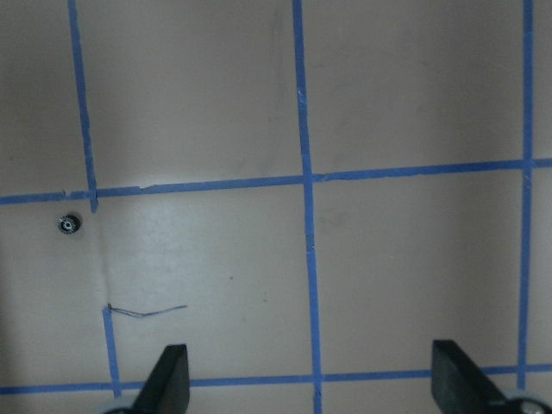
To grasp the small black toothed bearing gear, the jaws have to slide left.
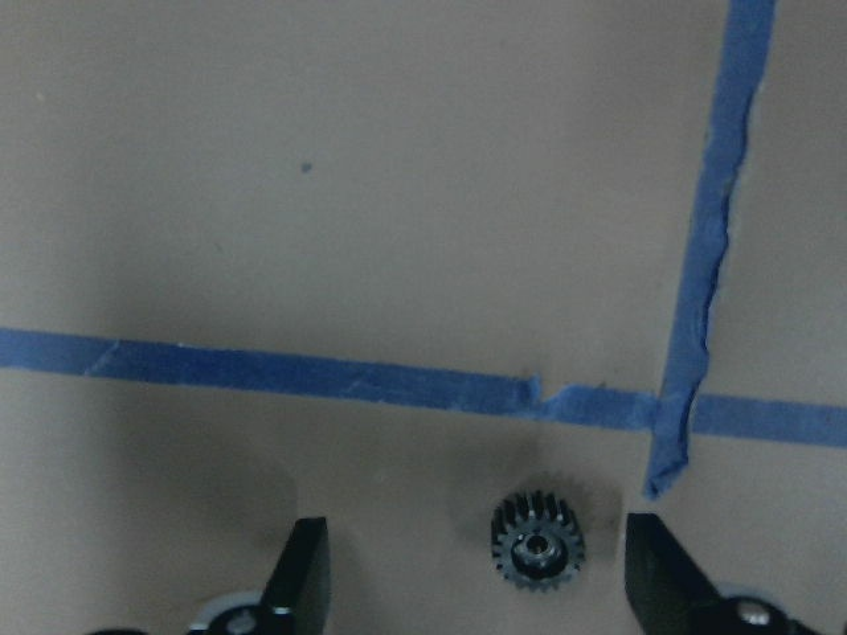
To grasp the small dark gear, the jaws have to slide right.
